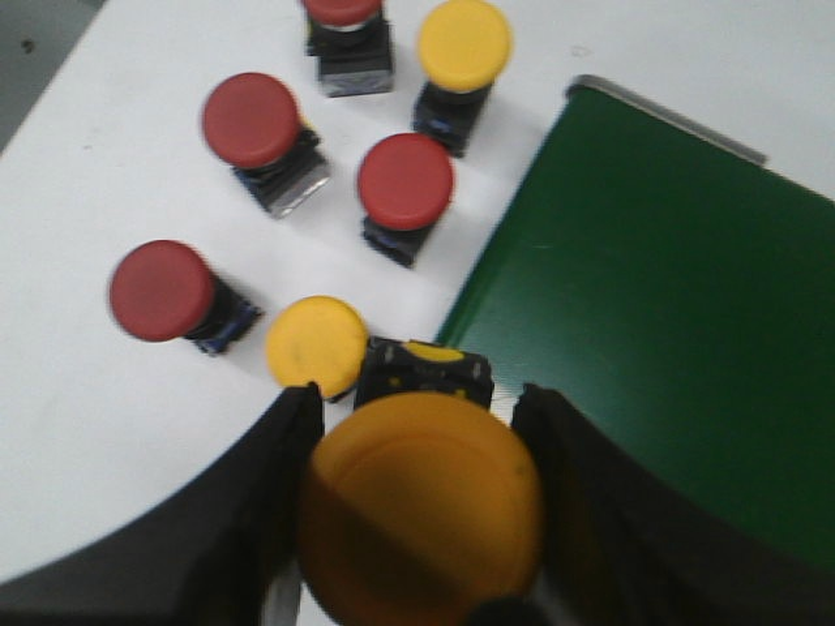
### With the gripper fingers opening to 2 centimetres, is the red button at (407, 176) too wide to fit between them?
Options: Yes | No
Yes

### In the image, should the yellow button at (465, 33) move up or down to reach the red button at (407, 176)?
Options: down | up
down

